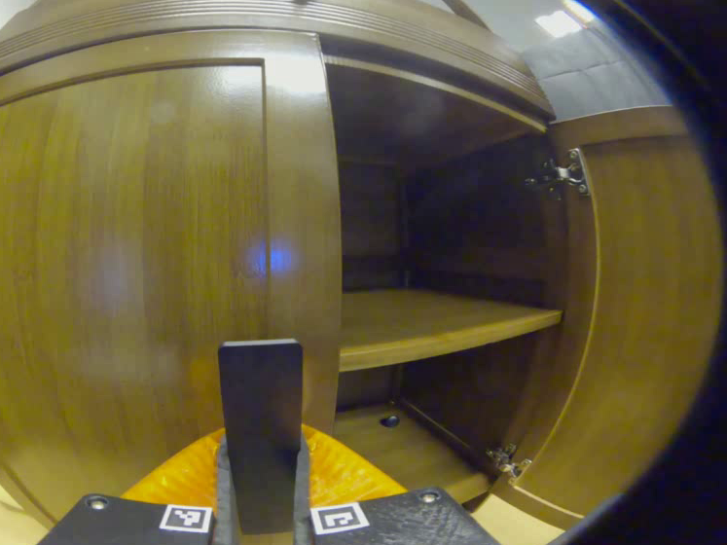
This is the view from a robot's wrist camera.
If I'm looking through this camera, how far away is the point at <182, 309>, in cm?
15 cm from the camera.
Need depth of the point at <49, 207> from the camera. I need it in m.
0.11 m from the camera.
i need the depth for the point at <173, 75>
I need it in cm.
Estimated at 13 cm.
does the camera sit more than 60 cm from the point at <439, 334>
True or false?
false
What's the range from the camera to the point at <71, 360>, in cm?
Looks like 12 cm.
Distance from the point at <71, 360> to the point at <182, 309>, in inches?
It comes to 3 in.
